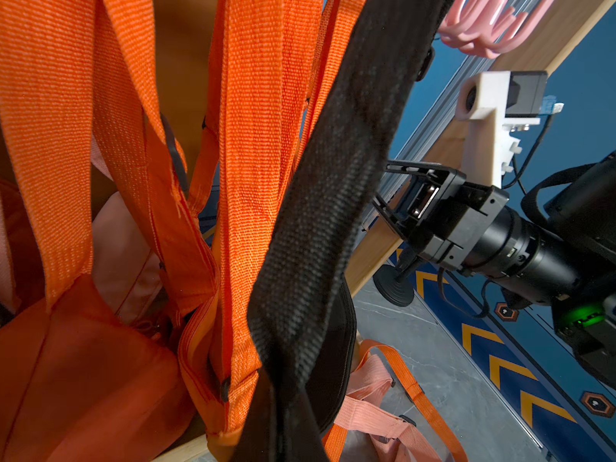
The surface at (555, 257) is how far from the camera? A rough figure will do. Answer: Around 234 millimetres.
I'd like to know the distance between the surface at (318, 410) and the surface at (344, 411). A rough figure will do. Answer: Around 249 millimetres.
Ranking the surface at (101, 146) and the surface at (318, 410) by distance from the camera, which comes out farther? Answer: The surface at (318, 410).
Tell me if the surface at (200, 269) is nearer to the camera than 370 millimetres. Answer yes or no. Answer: Yes.
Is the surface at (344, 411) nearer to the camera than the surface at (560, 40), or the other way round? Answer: The surface at (560, 40).
